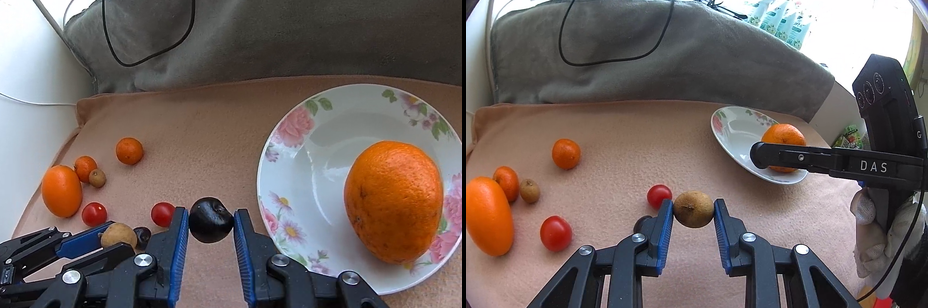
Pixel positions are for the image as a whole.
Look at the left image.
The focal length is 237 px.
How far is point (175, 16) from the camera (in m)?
0.244
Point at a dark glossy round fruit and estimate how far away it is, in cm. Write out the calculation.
Location: (211, 220)
Endpoints: (194, 203), (223, 238)
Span in the image = sqrt((223 - 194)^2 + (238 - 203)^2) = 45 px
True span: about 2.4 cm
Depth = focal length * true span / span in the image = 237 * 2.4 / 45 = 12.6 cm
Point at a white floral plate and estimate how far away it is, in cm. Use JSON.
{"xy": [318, 151], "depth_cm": 18.7}
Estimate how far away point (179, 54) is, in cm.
28.9
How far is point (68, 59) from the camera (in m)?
0.412
